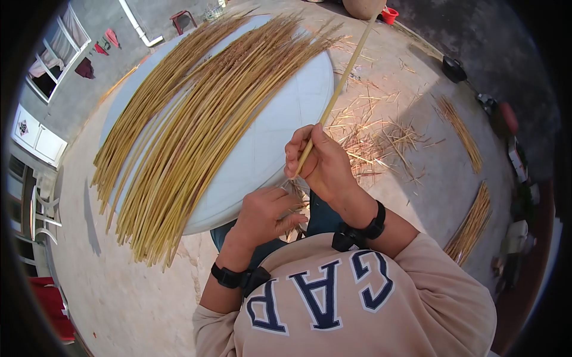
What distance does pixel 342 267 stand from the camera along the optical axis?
231 millimetres

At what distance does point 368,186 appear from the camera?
105.1 centimetres

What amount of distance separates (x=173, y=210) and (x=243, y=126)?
0.228 meters

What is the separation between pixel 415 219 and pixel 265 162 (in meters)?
1.120

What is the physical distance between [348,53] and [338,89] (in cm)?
167.2

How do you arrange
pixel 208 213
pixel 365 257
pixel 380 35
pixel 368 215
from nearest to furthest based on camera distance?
pixel 365 257, pixel 368 215, pixel 208 213, pixel 380 35

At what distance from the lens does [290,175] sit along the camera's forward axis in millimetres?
253

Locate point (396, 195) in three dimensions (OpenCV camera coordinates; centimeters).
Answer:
(70.7, 12.1, 103.0)

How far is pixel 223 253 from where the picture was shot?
286 mm

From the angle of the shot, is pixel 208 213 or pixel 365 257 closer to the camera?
pixel 365 257

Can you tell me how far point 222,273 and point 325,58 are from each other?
57.2cm

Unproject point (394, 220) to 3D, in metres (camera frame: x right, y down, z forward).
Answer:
(0.187, 0.077, 0.274)

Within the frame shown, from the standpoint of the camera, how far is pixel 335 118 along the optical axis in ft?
3.885

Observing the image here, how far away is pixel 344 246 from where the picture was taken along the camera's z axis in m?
0.278

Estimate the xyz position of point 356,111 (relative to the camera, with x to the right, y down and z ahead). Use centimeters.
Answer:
(51.1, -47.6, 121.9)

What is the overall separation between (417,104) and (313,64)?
4.645 ft

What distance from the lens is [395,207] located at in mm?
1000

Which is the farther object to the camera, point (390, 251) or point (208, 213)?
point (208, 213)

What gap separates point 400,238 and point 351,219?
10.7 cm

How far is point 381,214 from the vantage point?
0.888 feet

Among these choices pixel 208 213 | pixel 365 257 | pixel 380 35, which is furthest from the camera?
pixel 380 35

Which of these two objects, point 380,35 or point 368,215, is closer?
point 368,215

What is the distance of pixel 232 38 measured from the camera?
0.510 metres
